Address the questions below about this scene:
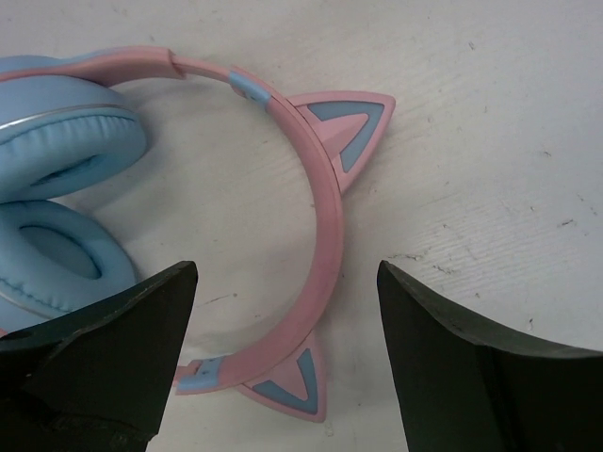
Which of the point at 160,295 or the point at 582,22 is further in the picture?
the point at 582,22

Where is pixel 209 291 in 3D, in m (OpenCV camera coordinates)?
(-0.057, 0.037, 0.226)

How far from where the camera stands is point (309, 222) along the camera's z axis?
0.210 metres

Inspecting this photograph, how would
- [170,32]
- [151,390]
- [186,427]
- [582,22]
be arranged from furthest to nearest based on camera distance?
[186,427], [170,32], [582,22], [151,390]

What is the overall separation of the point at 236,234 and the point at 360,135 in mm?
92

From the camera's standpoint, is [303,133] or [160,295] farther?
[303,133]

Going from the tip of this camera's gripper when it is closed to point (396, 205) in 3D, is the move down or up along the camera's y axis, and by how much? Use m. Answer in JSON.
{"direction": "up", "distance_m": 0.031}

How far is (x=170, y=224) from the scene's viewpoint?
22.5cm

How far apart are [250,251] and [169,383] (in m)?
0.105

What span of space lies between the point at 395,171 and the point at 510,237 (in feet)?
0.227

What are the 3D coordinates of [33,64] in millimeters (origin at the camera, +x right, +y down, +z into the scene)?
(-119, -74, 162)

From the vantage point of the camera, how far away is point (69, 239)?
0.202 metres

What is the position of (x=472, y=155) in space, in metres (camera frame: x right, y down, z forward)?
(0.089, -0.039, 0.190)

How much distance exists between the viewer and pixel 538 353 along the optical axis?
6.2 cm

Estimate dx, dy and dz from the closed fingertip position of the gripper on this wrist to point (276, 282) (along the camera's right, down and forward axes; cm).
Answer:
(-0.9, 1.3, 6.9)

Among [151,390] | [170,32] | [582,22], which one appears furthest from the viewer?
[170,32]

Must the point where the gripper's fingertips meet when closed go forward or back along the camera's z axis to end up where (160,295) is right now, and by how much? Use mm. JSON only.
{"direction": "back", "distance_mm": 38}

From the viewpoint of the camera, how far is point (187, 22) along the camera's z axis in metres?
0.207

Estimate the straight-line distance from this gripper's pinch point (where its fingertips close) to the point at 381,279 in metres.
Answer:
0.039

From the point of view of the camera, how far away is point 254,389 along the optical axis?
0.635 ft

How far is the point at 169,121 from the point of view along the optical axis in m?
0.216

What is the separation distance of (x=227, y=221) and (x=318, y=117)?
83 millimetres

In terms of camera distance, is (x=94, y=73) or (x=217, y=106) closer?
(x=94, y=73)

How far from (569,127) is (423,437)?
0.168 metres

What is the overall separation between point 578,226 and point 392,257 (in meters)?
0.094

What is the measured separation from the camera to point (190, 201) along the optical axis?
22.1 centimetres

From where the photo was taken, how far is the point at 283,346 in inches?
7.60
